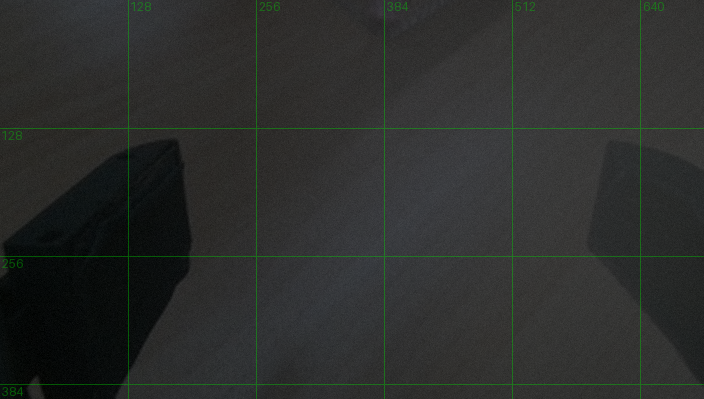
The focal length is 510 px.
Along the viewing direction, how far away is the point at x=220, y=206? 18.3 cm
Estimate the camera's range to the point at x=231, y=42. 21.8 cm
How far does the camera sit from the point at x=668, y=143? 19.9 cm
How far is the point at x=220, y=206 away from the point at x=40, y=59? 10.9 cm
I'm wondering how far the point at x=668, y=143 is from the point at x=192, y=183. 18.6 cm
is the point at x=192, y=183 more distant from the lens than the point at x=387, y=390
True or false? true
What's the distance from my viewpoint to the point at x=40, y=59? 21.3 cm
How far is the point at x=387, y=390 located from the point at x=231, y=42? 15.4 cm
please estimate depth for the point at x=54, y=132 19.7 cm
